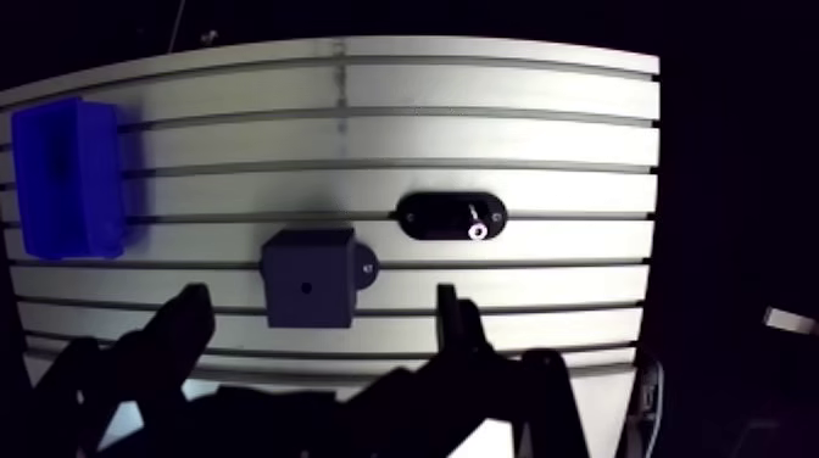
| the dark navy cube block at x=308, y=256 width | 0.078 m |
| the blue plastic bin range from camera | 0.415 m |
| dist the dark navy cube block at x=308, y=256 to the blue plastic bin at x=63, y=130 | 0.336 m |
